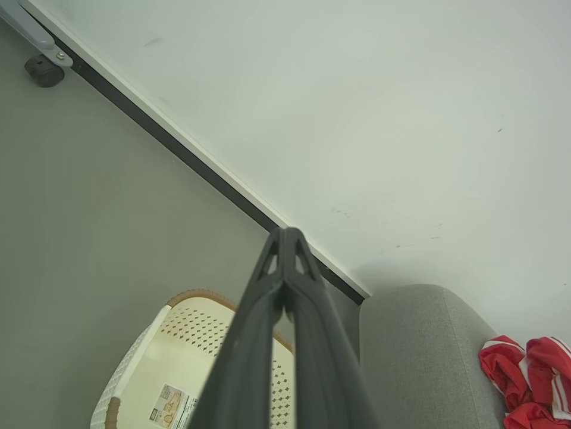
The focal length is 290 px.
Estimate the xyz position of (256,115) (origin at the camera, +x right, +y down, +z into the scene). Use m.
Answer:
(-0.061, -0.212, 0.627)

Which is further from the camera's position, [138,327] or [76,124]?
[76,124]

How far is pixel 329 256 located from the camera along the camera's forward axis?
2.746 feet

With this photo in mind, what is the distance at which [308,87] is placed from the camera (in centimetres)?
58.0

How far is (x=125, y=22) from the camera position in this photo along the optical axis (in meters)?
0.550

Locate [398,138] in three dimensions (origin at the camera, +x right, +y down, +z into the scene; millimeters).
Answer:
(240, -161, 615)

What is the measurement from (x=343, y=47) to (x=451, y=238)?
1.756 feet

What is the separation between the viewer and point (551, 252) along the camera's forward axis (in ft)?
2.364

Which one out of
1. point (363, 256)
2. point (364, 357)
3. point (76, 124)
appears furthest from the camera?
point (363, 256)

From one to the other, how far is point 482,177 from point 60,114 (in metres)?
0.883

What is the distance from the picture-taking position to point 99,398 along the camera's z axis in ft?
1.269

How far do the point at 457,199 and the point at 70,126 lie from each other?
2.767ft

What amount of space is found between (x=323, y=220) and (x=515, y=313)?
697 mm

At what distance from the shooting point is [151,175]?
0.635 m

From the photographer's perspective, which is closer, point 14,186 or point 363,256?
point 14,186

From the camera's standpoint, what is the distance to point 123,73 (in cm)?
60.8

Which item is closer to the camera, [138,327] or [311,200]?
[138,327]

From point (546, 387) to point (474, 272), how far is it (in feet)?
1.232

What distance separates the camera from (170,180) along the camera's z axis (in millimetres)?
668

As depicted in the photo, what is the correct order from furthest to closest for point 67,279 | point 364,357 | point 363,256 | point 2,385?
point 363,256, point 364,357, point 67,279, point 2,385

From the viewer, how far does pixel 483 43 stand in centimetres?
49.6

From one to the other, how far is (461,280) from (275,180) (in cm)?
61.0

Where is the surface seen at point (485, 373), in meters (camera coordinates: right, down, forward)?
(0.383, 0.304, 0.524)
